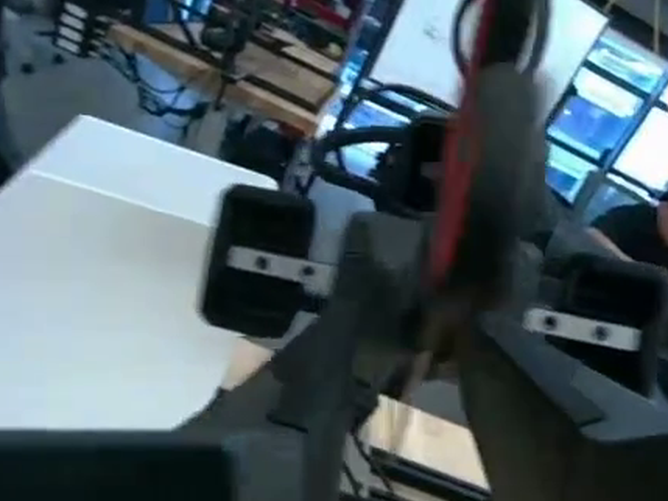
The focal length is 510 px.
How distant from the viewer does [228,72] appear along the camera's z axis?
72.26 inches

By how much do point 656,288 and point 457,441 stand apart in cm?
53.2

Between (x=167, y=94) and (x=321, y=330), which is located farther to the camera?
(x=167, y=94)

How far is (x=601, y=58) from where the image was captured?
361.6cm

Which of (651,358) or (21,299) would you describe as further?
(21,299)

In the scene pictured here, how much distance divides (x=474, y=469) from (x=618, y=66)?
155.99 inches

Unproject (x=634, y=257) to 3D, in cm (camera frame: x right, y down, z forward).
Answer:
(120.8, 2.8, 194.0)

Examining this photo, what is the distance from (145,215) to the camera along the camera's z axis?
275 mm

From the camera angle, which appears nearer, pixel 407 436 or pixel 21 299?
pixel 21 299

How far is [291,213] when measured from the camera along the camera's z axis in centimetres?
21.5

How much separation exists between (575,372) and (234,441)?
5.4 cm

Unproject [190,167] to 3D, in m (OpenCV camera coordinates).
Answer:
(-0.088, -0.052, 0.319)

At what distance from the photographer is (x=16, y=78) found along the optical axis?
263.9 cm

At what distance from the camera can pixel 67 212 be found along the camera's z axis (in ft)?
0.880

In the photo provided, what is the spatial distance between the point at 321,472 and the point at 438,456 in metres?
0.613

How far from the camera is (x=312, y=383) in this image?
0.070 meters

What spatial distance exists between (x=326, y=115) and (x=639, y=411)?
1.985 m

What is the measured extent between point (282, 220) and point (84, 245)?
5.07 inches

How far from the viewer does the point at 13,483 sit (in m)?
0.036

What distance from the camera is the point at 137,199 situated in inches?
10.81

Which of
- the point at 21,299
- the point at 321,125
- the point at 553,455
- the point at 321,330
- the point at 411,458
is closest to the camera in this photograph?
the point at 553,455

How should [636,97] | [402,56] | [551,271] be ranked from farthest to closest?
[636,97] > [402,56] > [551,271]

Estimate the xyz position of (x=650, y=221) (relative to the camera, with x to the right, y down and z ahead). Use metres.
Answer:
(1.290, -0.117, 1.962)
